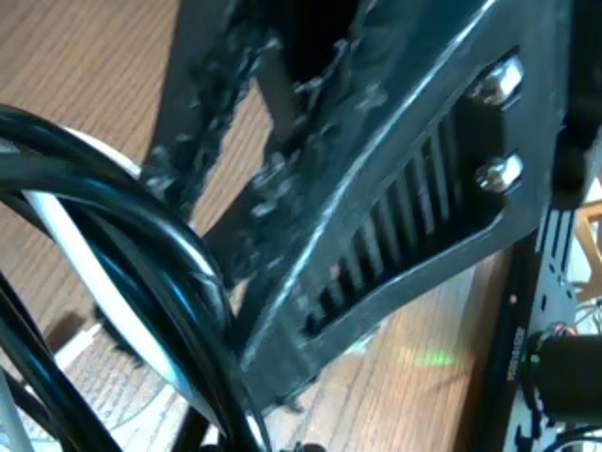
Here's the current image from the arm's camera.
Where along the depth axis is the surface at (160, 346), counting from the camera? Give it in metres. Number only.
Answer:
0.086
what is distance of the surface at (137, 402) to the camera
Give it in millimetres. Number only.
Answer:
248
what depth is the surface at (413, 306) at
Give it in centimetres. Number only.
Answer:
40.4
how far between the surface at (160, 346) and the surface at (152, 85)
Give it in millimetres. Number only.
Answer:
221
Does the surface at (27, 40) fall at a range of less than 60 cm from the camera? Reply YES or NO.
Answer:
YES
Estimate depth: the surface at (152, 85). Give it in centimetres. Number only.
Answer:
28.5
